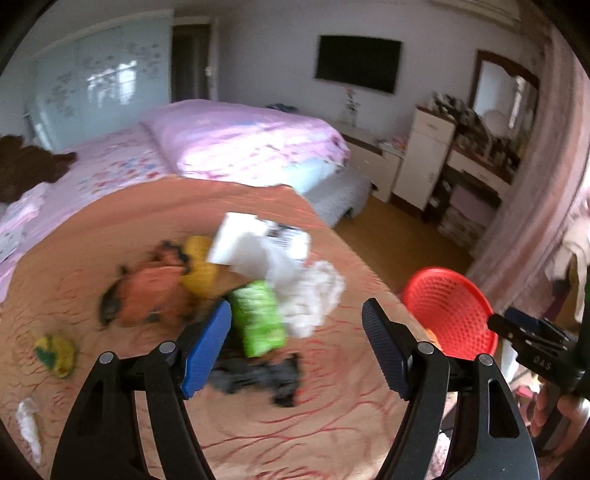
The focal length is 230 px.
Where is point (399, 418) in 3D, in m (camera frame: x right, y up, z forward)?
(0.095, -0.158, 0.147)

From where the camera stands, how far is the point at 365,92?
1677mm

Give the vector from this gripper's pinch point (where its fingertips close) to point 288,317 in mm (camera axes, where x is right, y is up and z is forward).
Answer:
(-6, -27, 60)

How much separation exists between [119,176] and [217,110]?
72.0 cm

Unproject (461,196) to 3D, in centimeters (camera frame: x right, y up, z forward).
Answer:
(116.9, 34.6, 126.5)

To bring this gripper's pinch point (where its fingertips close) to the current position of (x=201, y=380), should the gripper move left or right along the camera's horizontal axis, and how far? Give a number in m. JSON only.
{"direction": "left", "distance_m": 0.035}

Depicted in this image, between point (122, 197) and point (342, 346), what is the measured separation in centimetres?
49.6

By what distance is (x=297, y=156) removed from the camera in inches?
37.19

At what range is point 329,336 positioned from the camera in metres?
0.214

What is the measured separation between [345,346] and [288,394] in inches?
3.32

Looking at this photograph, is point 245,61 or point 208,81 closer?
point 245,61

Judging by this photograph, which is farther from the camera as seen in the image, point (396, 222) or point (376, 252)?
point (396, 222)

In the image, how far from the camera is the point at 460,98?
110.0 cm

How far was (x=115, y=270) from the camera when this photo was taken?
0.229 metres

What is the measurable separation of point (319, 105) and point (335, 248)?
93.70 inches

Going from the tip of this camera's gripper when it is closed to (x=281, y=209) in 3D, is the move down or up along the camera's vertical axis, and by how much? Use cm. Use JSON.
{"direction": "up", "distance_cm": 9.4}

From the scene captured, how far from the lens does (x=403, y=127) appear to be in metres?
1.601

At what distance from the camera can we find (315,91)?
6.757ft

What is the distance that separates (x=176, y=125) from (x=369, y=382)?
1.153 m

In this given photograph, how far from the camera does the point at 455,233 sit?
134.9 cm

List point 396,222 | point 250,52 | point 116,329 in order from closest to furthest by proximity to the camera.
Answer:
point 116,329 → point 396,222 → point 250,52

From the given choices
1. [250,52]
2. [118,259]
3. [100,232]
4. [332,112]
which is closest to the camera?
[118,259]

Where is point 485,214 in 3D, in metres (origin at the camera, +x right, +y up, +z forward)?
(1.315, 0.219, 1.152)

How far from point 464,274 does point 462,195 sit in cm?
56.3

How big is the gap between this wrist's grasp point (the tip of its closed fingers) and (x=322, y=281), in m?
0.096

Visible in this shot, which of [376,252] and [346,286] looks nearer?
[346,286]

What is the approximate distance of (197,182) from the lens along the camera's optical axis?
442 mm
